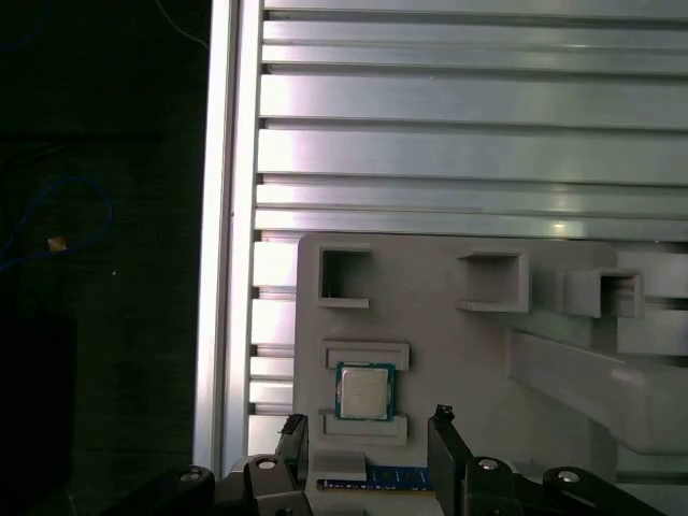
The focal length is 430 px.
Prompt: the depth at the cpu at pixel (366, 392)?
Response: 27.3 centimetres

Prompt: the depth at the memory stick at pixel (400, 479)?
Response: 26.9 centimetres

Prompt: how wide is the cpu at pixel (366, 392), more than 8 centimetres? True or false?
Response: False

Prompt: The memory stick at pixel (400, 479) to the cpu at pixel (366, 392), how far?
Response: 5.9 centimetres

